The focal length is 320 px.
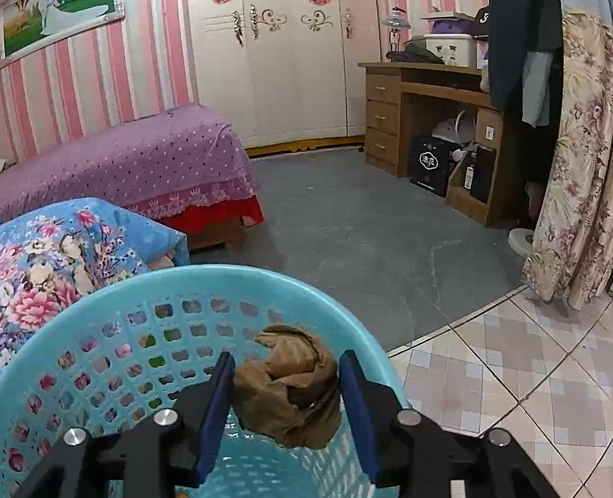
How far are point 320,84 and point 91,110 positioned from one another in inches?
80.08

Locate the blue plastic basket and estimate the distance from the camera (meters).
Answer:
[45, 355], 0.154 meters

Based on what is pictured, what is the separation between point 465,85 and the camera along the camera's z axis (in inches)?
50.94

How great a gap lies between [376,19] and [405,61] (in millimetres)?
1056

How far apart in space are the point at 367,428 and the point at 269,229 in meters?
1.30

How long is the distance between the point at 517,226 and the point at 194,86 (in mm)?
2699

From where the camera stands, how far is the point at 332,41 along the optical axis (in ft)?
7.10

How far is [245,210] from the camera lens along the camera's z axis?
1.08 metres

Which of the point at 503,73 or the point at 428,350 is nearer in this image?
the point at 428,350

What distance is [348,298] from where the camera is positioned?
0.95 m

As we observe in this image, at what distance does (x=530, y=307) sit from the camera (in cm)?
85.3

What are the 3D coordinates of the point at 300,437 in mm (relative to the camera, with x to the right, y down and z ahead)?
(-1, 69, 101)

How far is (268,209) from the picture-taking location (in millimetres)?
1536

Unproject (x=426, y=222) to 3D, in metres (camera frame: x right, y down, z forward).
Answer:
(0.550, -0.127, 1.371)

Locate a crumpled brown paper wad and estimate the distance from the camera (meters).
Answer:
(290,391), 0.101 meters

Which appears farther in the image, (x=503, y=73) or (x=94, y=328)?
(x=503, y=73)

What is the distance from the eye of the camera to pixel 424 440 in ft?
0.21

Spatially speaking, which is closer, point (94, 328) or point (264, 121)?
point (94, 328)

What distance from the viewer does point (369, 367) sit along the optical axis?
0.14 metres
